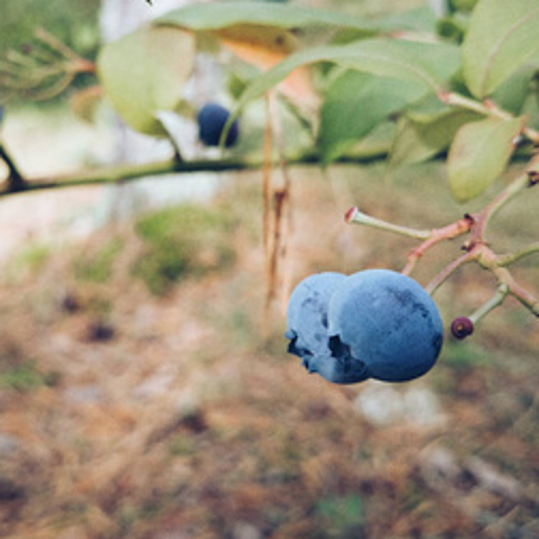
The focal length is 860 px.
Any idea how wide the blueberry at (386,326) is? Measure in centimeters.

1.0

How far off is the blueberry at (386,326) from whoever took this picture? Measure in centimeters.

7.0

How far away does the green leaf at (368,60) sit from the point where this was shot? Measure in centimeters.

8.4

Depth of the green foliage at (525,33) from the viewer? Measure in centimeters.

7.8

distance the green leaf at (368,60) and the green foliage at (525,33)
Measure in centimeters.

1.4

